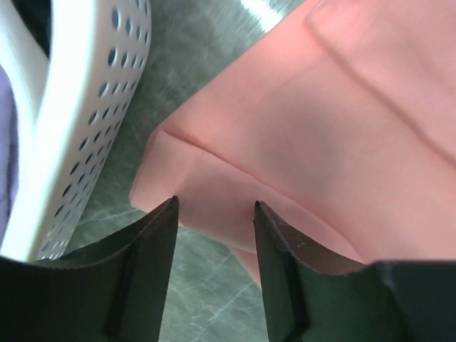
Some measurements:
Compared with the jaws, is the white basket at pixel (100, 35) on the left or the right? That's left.
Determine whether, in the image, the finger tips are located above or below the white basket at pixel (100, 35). In the image, the finger tips are below the white basket at pixel (100, 35).
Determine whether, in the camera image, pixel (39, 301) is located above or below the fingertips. Pixel (39, 301) appears below the fingertips in the camera image.
